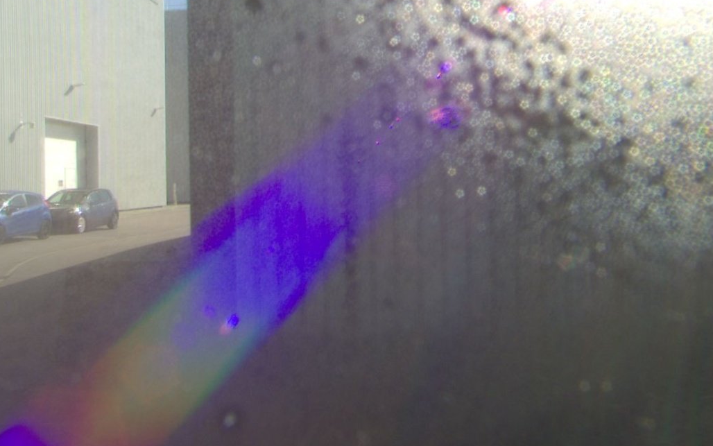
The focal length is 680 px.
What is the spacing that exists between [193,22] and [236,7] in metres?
0.37

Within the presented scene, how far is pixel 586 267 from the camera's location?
5084mm

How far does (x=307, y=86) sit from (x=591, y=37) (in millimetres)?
2137

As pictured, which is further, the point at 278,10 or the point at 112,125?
the point at 112,125

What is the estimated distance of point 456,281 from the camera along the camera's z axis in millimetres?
5159

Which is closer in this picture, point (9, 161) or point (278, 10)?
point (278, 10)

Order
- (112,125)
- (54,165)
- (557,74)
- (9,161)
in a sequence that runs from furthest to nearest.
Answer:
1. (112,125)
2. (54,165)
3. (9,161)
4. (557,74)

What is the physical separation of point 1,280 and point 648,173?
11166mm

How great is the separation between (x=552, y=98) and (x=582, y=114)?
0.24m

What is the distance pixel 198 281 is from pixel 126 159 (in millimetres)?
34249

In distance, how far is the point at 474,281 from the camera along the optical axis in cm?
516

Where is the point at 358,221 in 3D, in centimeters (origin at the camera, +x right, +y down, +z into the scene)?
(1, -1, 518)

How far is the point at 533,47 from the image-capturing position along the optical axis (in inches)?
197

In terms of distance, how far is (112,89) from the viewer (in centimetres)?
3539

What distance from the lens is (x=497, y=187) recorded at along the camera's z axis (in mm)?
5126

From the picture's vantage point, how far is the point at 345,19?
16.8ft

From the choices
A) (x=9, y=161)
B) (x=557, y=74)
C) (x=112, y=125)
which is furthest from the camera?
(x=112, y=125)

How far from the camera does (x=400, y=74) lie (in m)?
5.12

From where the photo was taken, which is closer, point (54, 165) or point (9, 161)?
point (9, 161)

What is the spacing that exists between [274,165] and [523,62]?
2024mm

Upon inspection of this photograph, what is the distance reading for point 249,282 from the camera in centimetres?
521

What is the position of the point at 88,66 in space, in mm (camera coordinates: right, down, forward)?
(-13237, -7381, 32696)

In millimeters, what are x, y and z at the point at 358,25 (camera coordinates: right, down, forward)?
(7, -1450, 5109)
